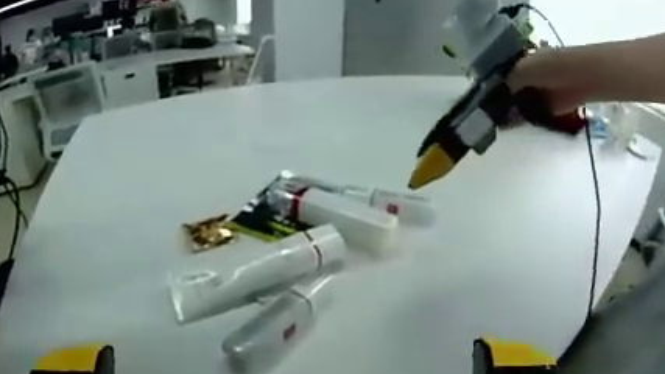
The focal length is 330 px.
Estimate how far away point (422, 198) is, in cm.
42.3
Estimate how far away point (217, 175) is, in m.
0.55
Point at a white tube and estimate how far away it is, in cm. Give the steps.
Location: (221, 279)
Edge pixels: (172, 297), (342, 240)
Apparent size = √((342 − 172)² + (297 − 240)²) = 179 px
Real size ≈ 19.2 cm
Depth = focal length × real size ÷ apparent size = 330 × 19.2 ÷ 179 = 35.4 cm
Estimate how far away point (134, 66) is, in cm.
209.2
